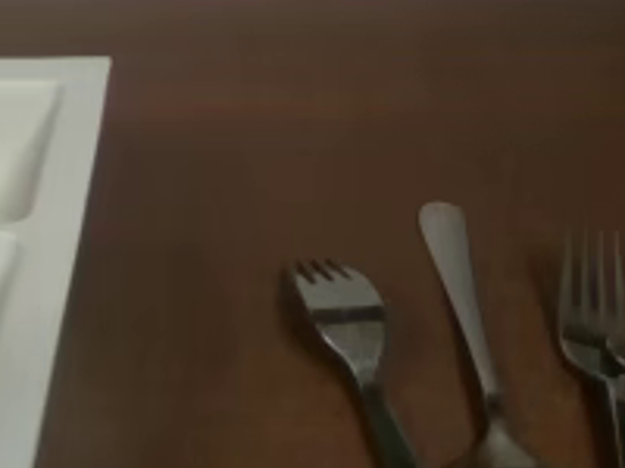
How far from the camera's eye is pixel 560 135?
49.7cm

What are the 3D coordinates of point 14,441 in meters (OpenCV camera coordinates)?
(-0.077, 0.053, 0.259)

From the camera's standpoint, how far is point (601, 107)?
520 mm

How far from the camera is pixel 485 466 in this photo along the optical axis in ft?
1.062

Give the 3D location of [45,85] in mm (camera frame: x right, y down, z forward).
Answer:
(-112, -62, 411)

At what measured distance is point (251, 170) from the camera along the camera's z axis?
1.495 ft

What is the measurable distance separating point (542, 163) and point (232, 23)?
0.673 feet

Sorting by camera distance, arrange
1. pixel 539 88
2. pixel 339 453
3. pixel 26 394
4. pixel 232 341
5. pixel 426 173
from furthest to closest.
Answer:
pixel 539 88 → pixel 426 173 → pixel 232 341 → pixel 339 453 → pixel 26 394

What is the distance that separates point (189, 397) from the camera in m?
0.343

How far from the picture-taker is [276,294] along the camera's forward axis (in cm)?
38.9

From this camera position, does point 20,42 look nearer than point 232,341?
No

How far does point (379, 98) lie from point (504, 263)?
13.7 cm

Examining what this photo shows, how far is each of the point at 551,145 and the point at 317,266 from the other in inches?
5.90

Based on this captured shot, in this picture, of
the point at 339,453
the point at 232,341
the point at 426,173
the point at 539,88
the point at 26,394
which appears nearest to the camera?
the point at 26,394

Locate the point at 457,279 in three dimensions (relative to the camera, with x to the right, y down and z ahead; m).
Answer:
(0.054, 0.016, 0.401)

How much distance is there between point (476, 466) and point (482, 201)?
0.500 ft

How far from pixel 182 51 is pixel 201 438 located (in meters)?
0.278

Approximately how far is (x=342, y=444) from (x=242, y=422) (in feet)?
0.106

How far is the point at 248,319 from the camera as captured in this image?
37.6cm

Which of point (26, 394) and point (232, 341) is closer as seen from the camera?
point (26, 394)

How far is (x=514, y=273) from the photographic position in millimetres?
410

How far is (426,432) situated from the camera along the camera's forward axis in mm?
341

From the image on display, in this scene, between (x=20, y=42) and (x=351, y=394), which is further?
(x=20, y=42)
